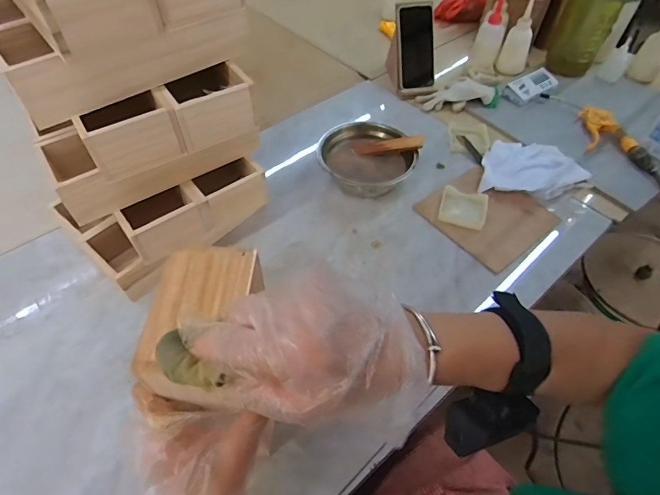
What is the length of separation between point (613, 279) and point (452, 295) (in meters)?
0.99

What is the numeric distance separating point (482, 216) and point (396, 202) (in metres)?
0.15

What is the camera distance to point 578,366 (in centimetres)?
27.3

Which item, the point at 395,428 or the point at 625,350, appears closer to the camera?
the point at 625,350

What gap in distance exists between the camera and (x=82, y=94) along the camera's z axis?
0.42 meters

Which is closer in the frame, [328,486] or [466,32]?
[328,486]

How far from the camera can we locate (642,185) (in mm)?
816

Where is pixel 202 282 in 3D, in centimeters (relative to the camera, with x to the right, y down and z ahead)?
(-9.0, 2.5, 28.9)

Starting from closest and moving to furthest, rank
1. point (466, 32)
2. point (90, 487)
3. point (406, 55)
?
1. point (90, 487)
2. point (406, 55)
3. point (466, 32)

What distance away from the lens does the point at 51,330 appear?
569 mm

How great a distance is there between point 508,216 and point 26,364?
76.1 centimetres

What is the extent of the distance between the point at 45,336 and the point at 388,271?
507 millimetres

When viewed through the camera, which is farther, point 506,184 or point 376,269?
point 506,184

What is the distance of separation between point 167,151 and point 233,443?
1.141 ft

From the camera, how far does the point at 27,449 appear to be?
0.47 metres

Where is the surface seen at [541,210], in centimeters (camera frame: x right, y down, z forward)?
(37.8, -6.6, 73.9)

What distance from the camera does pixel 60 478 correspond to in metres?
0.45

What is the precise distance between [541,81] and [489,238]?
1.698 ft

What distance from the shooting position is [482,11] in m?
1.12

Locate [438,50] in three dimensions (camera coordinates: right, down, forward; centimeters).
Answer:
(33.0, -60.4, 125.6)

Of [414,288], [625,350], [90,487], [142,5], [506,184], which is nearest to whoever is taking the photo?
[625,350]

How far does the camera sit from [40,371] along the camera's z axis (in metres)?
0.53

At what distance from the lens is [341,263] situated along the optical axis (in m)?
0.65
